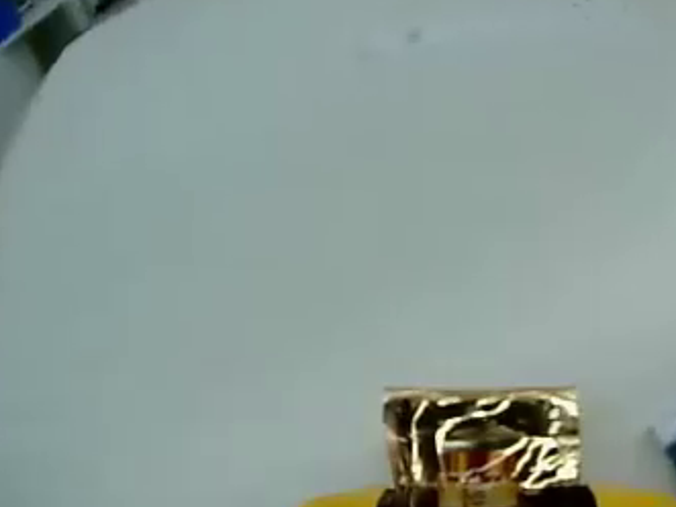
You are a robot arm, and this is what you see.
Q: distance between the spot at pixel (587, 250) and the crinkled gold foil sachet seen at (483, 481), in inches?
4.8
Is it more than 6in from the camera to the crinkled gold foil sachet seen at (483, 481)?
No
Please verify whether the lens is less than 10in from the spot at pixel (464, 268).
Yes
